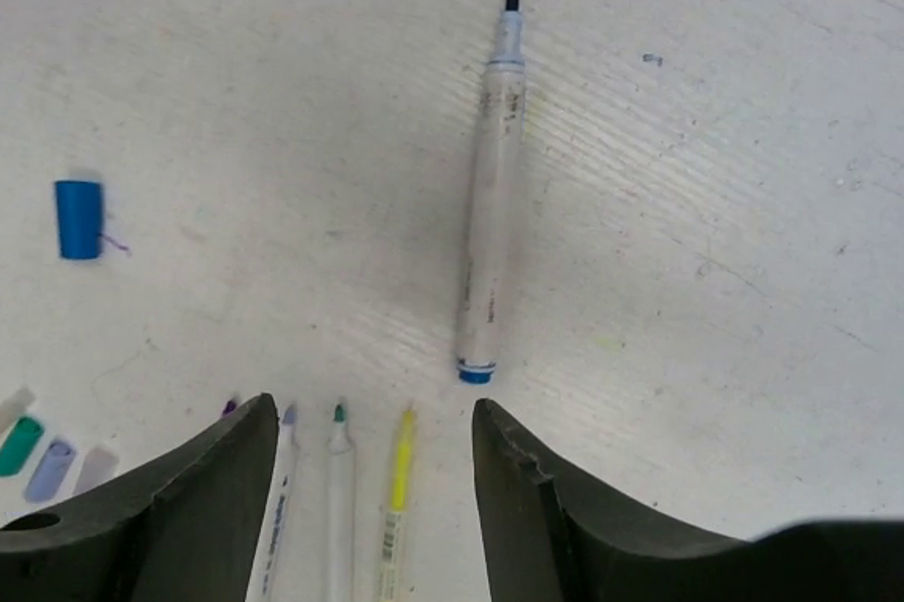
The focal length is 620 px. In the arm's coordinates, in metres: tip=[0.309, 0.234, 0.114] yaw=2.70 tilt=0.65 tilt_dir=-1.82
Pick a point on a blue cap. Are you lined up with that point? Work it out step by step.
Blue cap: pixel (79, 199)
Where the gripper would land if lowered straight down: (421, 322)
Gap right in the picture ≈ -0.136 m
Gap up in the picture ≈ 0.046 m
Picture right, in the arm's axes = (cos(yaw), sin(yaw)) = (cos(2.70), sin(2.70)) = (-0.904, 0.427)
Picture up, in the arm's axes = (-sin(yaw), cos(yaw)) = (-0.427, -0.904)
Move = gap right · picture right + gap up · picture up = -0.136 · (-0.904, 0.427) + 0.046 · (-0.427, -0.904) = (0.103, -0.100) m
New position = tip + move = (0.309, 0.234) + (0.103, -0.100) = (0.412, 0.134) m
Length of the move = √(0.103² + (-0.100)²) = 0.144 m
Lined up (within 0.02 m)? 0.144 ≥ 0.02, so no
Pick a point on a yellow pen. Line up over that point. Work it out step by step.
Yellow pen: pixel (406, 430)
Where the gripper would land if lowered straight down: (421, 322)
Gap right in the picture ≈ -0.005 m
Gap up in the picture ≈ -0.046 m
Picture right, in the arm's axes = (cos(yaw), sin(yaw)) = (cos(2.70), sin(2.70)) = (-0.904, 0.427)
Picture up, in the arm's axes = (-sin(yaw), cos(yaw)) = (-0.427, -0.904)
Move = gap right · picture right + gap up · picture up = -0.005 · (-0.904, 0.427) + (-0.046) · (-0.427, -0.904) = (0.024, 0.039) m
New position = tip + move = (0.309, 0.234) + (0.024, 0.039) = (0.333, 0.273) m
Length of the move = √(0.024² + 0.039²) = 0.046 m
Lined up before the move (within 0.02 m)? 0.046 ≥ 0.02, so no
